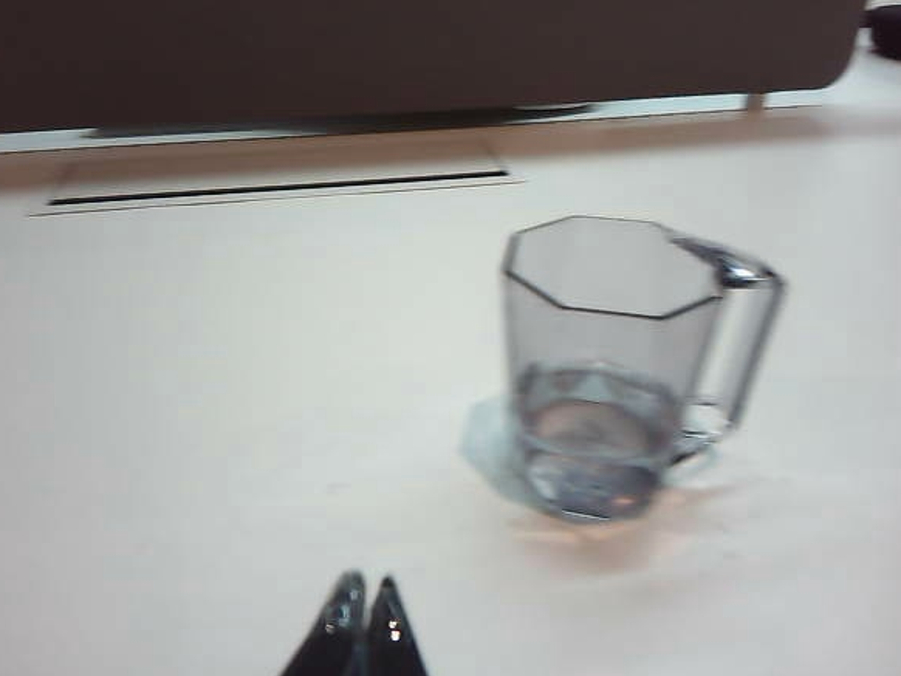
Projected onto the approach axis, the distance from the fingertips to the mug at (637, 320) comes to 5.3 in.
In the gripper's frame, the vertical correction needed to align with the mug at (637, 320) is 1.2 in down.
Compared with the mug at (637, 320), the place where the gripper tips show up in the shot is lower.
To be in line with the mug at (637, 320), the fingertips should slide 2.8 in to the right.
